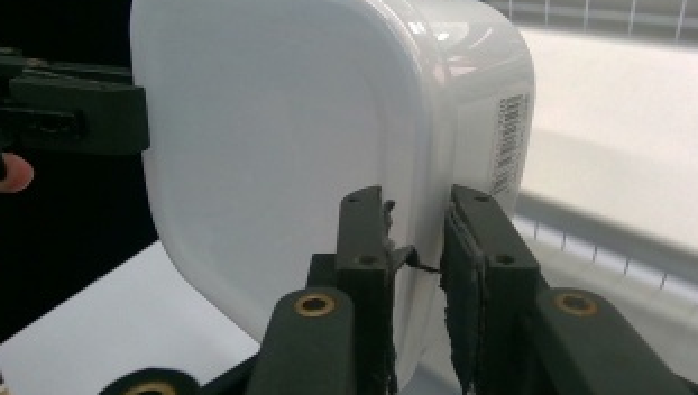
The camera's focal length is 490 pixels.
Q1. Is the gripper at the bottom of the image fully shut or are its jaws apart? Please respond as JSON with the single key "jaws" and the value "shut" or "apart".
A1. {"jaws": "apart"}

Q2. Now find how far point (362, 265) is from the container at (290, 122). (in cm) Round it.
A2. 8

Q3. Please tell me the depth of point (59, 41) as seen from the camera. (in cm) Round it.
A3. 98

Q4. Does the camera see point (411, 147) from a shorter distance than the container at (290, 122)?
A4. Yes

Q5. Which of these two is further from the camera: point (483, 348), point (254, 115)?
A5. point (254, 115)

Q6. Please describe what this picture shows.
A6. The picture shows a glossy white object with rounded corners positioned between dark gripper parts, with a white wire rack in the background.

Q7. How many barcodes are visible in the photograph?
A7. There is one barcode visible.

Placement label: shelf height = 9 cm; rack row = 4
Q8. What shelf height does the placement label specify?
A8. The specified shelf height is 9 cm.

